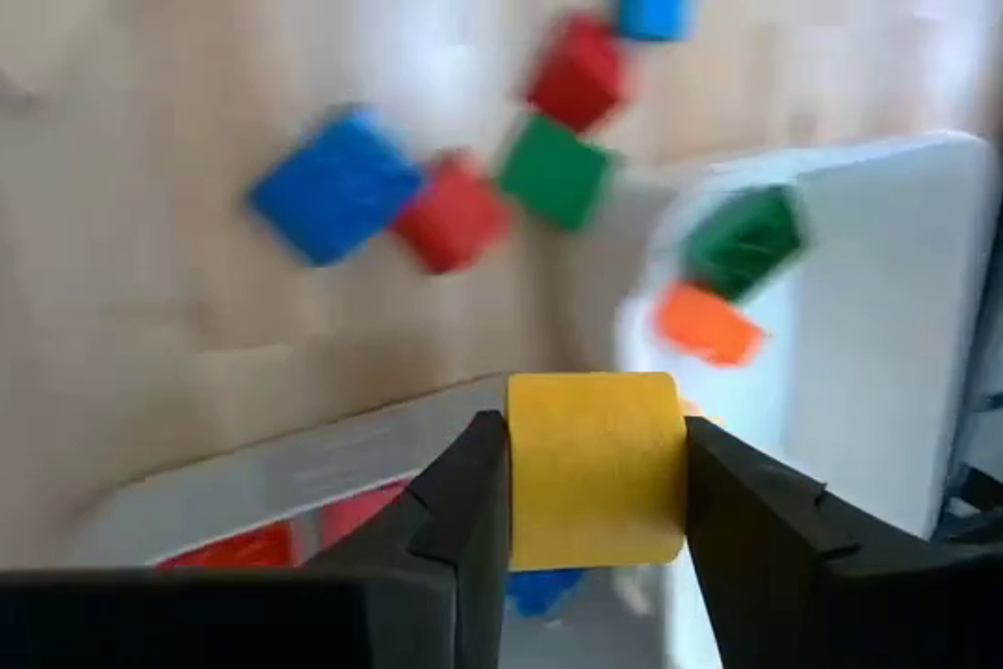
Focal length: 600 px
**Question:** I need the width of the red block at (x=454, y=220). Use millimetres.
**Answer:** Just about 34 millimetres.

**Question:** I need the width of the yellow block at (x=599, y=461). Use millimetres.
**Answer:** Just about 27 millimetres.

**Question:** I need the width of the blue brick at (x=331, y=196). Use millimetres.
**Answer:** Just about 46 millimetres.

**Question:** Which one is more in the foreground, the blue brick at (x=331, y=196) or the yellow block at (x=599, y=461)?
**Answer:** Going with the yellow block.

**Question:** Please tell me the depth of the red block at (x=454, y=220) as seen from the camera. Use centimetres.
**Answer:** Its depth is about 20.2 centimetres.

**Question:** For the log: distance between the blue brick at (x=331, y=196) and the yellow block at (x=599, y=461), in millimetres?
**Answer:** roughly 138 millimetres

